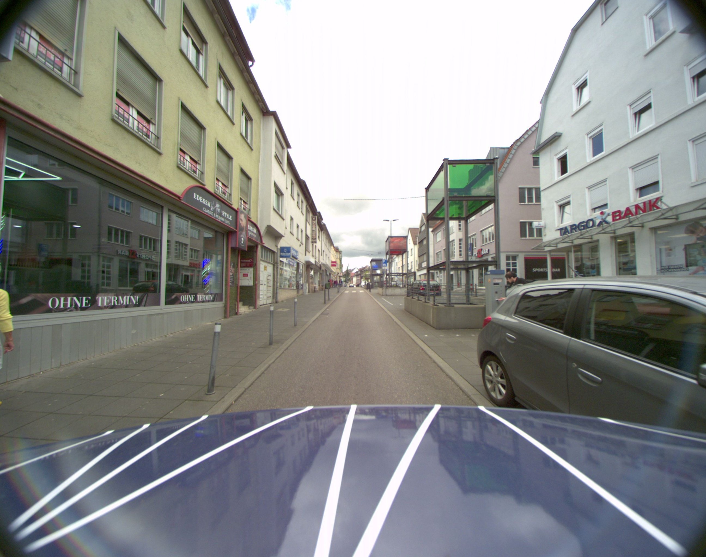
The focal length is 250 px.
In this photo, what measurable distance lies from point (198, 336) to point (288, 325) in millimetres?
2902

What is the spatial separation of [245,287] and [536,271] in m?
22.7

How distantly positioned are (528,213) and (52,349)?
88.3 ft

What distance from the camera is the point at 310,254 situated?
26.1 meters

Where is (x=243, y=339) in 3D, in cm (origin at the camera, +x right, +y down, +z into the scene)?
(-302, 159, 673)

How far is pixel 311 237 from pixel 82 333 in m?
23.1

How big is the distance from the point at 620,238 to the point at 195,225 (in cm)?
1774

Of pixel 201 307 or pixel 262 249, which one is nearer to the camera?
pixel 201 307

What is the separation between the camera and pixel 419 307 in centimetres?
899

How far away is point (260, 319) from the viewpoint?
389 inches

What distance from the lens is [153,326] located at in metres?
5.76

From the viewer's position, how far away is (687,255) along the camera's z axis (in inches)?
368

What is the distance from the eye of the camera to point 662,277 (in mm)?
10069

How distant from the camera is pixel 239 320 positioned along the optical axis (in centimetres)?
935

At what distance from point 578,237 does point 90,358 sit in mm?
19896

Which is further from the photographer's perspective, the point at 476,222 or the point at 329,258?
the point at 329,258

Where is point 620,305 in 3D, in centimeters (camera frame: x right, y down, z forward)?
(193, 17, 179)

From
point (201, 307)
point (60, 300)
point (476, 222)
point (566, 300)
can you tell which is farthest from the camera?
point (476, 222)

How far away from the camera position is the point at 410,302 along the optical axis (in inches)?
410

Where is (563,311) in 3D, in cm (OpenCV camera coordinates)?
(180, 26, 212)

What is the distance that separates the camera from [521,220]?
2109cm

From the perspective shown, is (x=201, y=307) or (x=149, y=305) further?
(x=201, y=307)

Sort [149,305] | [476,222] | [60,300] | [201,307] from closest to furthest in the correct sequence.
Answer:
[60,300]
[149,305]
[201,307]
[476,222]
